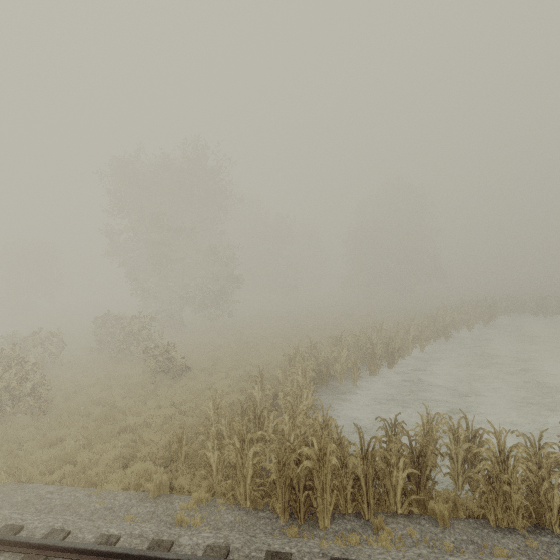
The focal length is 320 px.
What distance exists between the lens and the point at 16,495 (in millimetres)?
7385

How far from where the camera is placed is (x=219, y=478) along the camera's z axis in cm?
793

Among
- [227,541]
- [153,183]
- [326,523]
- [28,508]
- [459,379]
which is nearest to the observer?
[227,541]

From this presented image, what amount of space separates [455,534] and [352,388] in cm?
890

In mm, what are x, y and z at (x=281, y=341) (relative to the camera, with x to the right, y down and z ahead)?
(16, 4352, 23454)

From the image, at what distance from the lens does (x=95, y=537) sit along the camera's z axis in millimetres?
5974

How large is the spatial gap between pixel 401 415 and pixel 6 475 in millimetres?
12162

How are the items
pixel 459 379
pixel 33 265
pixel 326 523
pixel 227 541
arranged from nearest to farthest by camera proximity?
pixel 227 541
pixel 326 523
pixel 459 379
pixel 33 265

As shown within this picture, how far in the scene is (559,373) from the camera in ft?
54.9

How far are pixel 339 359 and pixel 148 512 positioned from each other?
10054mm

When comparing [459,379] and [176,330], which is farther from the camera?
[176,330]

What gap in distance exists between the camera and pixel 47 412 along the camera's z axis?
1214 cm

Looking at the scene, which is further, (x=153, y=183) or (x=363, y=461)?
(x=153, y=183)

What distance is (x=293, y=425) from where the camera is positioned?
8.78 m

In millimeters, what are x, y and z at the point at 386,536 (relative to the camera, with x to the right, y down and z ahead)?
(1856, 4508, 6003)

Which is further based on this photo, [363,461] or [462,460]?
[462,460]

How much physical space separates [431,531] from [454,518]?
0.68m

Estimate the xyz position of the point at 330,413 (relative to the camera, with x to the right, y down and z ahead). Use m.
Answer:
(1.87, 5.03, 12.59)

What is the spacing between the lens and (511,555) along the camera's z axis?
572cm

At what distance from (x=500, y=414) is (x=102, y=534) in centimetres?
1299
